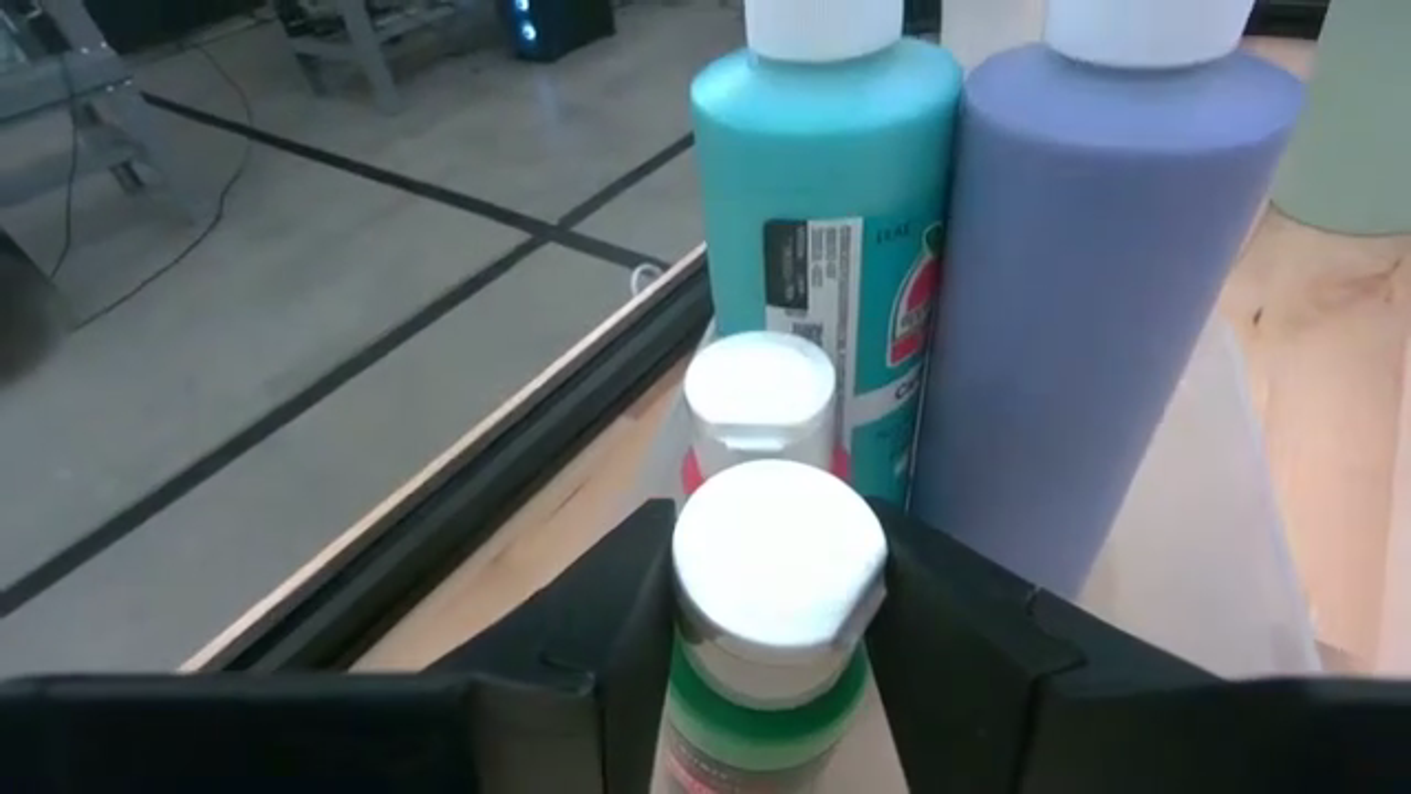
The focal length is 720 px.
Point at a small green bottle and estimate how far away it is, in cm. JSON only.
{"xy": [761, 717], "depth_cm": 9.9}
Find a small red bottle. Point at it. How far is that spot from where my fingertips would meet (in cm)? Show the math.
Where the fingertips would meet: pixel (776, 529), depth ≈ 11.0 cm
Small red bottle: pixel (761, 411), depth ≈ 12.2 cm
Forward = object depth − fingertip depth = 12.2 − 11.0 = 1.2 cm
Right of the fingertips ≈ -0.1 cm
Down from the fingertips ≈ -1.8 cm
Distance = √(forward² + right² + down²) = √(1.2² + (-0.1)² + (-1.8)²) = 2.2 cm
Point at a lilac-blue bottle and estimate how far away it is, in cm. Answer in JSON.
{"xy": [1092, 290], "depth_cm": 12.0}
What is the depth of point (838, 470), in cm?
13.9
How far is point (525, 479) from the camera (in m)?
0.25
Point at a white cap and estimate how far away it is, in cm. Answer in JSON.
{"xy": [777, 552], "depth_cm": 8.9}
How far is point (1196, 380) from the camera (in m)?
0.25
